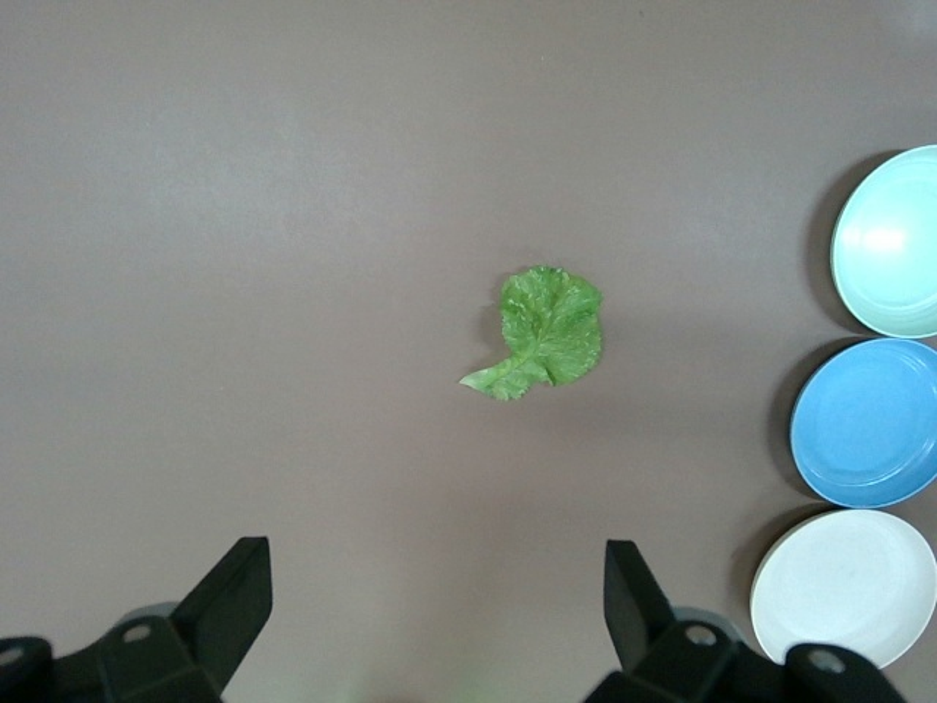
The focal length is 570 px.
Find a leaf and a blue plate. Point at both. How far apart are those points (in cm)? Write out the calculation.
Leaf: at (551, 330), depth ≈ 60.0 cm
Blue plate: at (864, 423), depth ≈ 64.3 cm
Offset in the image plane ≈ 38.0 cm
Depth offset = 64.3 − 60.0 = 4.3 cm
Distance = √(offset in the image plane² + depth offset²) = √(38.0² + 4.3²) = 38.2 cm
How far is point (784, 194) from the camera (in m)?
0.597
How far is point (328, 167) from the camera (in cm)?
56.9
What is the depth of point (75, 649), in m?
0.657
